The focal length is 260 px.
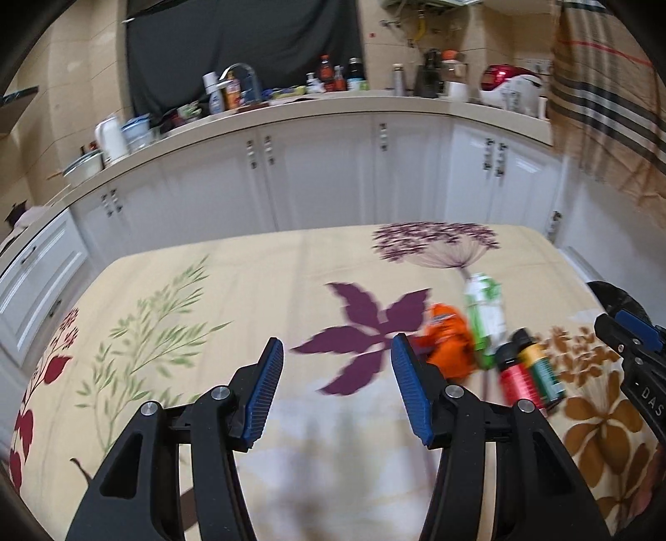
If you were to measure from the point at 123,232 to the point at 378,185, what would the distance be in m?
1.244

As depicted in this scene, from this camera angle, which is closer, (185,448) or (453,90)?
(185,448)

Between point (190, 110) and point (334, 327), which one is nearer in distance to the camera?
point (334, 327)

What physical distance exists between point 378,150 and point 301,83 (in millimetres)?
747

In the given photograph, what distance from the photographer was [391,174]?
38.96 inches

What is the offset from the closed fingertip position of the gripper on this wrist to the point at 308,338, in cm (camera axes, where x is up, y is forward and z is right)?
(-1.4, 7.2, -2.3)

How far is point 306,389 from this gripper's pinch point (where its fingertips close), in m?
0.060

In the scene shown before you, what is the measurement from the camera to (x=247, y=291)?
254mm

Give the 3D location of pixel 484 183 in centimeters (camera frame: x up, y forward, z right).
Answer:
(35.1, 77.4, 54.0)

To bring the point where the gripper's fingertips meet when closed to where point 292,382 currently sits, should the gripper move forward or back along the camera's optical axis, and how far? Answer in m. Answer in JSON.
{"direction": "forward", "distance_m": 0.042}

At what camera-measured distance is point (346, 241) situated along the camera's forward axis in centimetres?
30.9

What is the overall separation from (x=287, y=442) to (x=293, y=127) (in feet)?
3.145

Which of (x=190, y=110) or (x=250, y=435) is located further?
(x=190, y=110)

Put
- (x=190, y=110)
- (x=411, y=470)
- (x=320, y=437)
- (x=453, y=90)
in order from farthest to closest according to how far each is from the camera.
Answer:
(x=190, y=110) → (x=453, y=90) → (x=320, y=437) → (x=411, y=470)

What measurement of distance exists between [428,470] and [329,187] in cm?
101.2

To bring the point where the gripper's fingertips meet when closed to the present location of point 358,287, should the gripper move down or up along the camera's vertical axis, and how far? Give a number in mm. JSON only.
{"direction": "up", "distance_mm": 27}

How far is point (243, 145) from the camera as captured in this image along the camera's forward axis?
82.4cm

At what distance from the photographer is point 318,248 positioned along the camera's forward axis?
302 mm

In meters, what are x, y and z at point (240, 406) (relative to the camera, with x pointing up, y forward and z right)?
(-0.042, 0.072, -0.032)

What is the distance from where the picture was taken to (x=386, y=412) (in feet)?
0.489

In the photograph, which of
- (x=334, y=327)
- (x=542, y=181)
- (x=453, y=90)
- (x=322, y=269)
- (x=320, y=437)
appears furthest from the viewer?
(x=453, y=90)

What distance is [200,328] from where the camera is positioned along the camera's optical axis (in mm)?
219

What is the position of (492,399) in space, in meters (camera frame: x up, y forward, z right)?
(-0.085, 0.142, 0.111)

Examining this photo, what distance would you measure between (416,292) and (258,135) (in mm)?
877

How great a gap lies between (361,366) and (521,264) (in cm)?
22.7

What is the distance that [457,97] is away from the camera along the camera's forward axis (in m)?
0.879

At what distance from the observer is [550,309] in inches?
7.46
